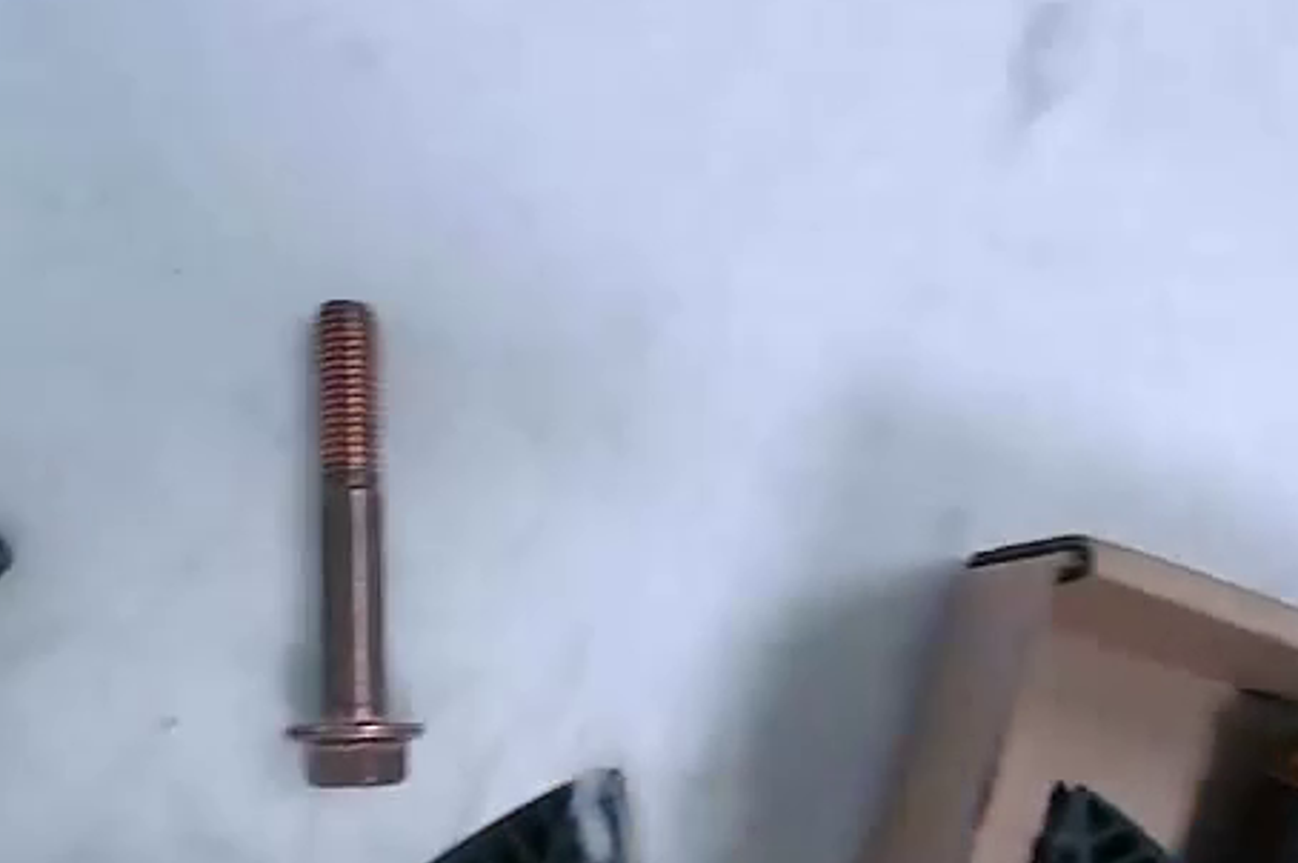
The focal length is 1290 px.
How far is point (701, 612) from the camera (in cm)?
21.0
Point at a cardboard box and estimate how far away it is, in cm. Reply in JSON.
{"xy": [1096, 667], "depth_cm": 20.6}
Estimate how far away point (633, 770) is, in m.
0.21
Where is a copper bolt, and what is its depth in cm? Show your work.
Position in the image: (353, 741)
Opposite edges: (354, 304), (354, 784)
Size in pixels = 784 − 304 = 480 px
Actual size ≈ 7.3 cm
Depth = focal length × actual size / size in pixels = 1290 × 7.3 / 480 = 19.6 cm
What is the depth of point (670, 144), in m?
0.21
